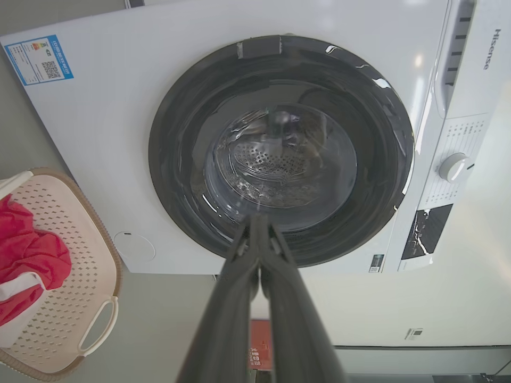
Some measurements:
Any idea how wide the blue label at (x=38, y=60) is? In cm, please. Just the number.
7.2
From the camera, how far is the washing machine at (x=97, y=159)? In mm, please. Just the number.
554
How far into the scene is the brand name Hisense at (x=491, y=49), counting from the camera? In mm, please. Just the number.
412
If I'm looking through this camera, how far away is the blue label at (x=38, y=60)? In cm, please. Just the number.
44.9
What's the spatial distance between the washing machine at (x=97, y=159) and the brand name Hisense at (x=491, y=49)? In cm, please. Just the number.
76.6
